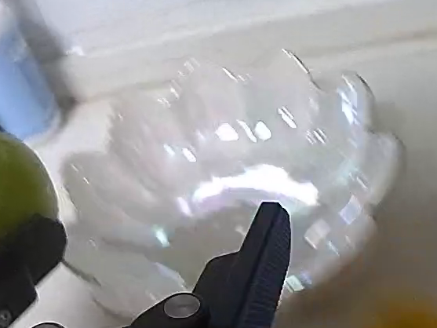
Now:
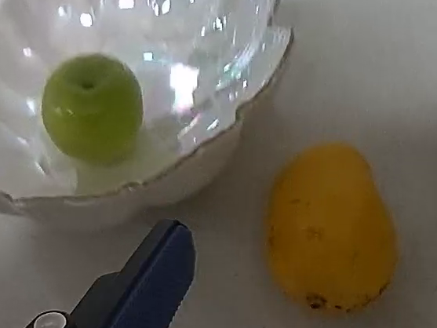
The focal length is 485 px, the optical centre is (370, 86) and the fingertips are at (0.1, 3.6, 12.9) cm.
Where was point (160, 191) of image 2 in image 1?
[318, 286]
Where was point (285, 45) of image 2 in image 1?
[394, 148]
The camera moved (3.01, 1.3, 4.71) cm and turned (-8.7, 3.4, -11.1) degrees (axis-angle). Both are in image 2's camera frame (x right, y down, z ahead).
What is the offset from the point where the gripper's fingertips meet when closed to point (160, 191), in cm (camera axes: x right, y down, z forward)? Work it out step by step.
In image 1: (318, 286)
Lens distortion: too large to triangulate
Depth by eye ≈ 16.6 cm
Right of the camera ≈ -7.8 cm
Down from the camera ≈ 3.9 cm
Offset = (right, down, depth) - fingertips = (-7.8, 3.9, 16.6) - (0.1, 3.6, 12.9) = (-7.9, 0.3, 3.7) cm
Would the fingertips close on that exact spot? no
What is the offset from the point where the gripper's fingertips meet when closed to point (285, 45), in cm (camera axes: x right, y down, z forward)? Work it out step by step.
In image 1: (394, 148)
Lens distortion: small
With the camera's turn undone = (394, 148) rotated by (8.7, -3.4, 11.1) degrees = (360, 75)
Parallax in x = 360 - 285 = 75 px
Pixels from centre = 360 - 370 = -10 px
Depth = (focal length · move right - pixels from centre · move ahead) / parallax = (485 · 3.01 - (-10) · 4.71) / 75 = (1459.85 - (-47.1)) / 75 = 1506.95 / 75 = 20.1 cm
Right of the camera = (x - centre x) · depth / focal length = (285 - 370) · 20.1 / 485 = -3.5 cm
Down from the camera = (y - centre y) · depth / focal length = (45 - 86) · 20.1 / 485 = -1.7 cm
Offset = (right, down, depth) - fingertips = (-3.5, -1.7, 20.1) - (0.1, 3.6, 12.9) = (-3.6, -5.3, 7.2) cm
Would the fingertips close on that exact spot? no
